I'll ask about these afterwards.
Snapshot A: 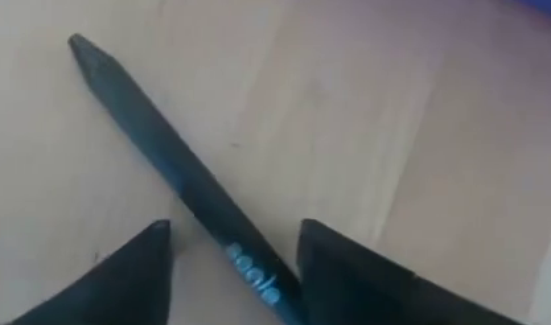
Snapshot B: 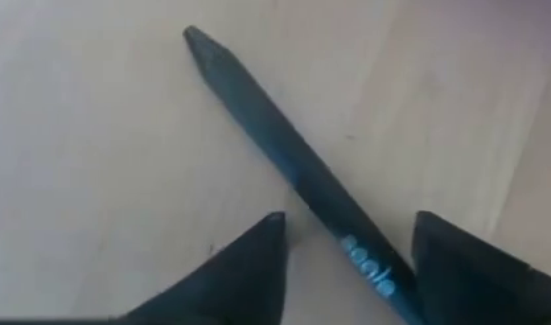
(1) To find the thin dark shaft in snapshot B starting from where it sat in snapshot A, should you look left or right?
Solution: Right
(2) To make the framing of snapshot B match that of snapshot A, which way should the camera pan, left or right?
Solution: Right
